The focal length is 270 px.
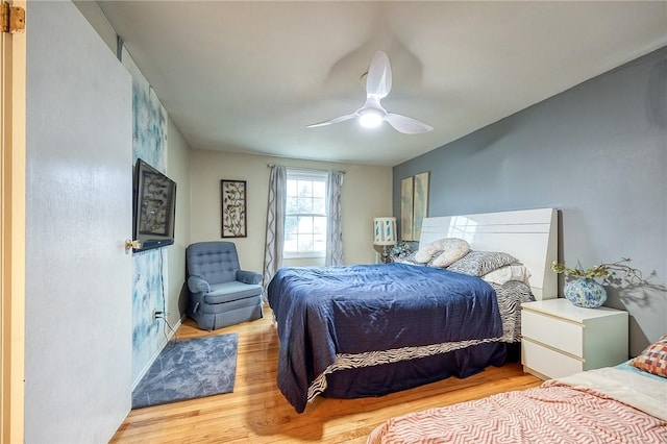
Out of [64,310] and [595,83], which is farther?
[595,83]

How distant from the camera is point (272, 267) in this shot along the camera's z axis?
4418mm

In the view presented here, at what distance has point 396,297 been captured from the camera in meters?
2.07

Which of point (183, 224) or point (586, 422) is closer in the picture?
point (586, 422)

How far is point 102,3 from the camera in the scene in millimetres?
1489

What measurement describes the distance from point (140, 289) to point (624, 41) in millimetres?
3949

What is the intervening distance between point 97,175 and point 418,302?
215 centimetres

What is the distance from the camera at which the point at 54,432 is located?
1024 millimetres

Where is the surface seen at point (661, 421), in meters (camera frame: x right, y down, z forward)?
(1.24, 0.75, 1.01)

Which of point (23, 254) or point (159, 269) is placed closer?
point (23, 254)

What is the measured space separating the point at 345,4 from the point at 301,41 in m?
0.40

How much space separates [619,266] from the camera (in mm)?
2062

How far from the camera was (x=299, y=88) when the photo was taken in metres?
2.36

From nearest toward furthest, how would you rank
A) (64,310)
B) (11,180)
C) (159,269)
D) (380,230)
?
(11,180) < (64,310) < (159,269) < (380,230)

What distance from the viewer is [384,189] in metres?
5.30

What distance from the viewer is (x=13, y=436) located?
2.70 feet

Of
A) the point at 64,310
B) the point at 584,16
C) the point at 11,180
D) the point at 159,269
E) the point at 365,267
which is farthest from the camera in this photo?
the point at 365,267

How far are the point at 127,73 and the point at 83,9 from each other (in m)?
0.34

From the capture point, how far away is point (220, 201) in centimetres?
426

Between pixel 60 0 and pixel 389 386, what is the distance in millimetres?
2815

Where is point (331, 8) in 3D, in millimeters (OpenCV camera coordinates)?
(-9, -1198, 1499)

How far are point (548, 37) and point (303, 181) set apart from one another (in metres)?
3.67

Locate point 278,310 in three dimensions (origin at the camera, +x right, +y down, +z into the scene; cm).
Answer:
(-51, 83, 251)
